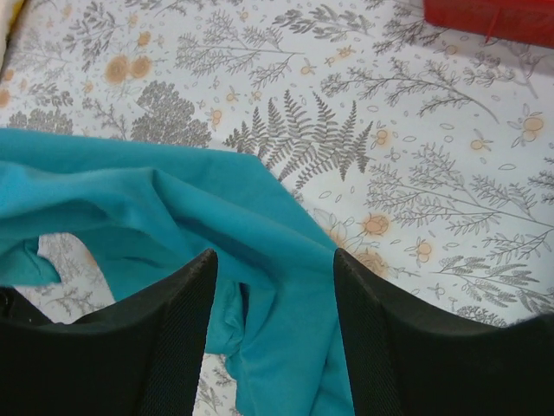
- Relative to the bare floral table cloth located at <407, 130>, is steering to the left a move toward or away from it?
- away from
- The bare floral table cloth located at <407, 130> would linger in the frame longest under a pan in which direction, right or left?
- right
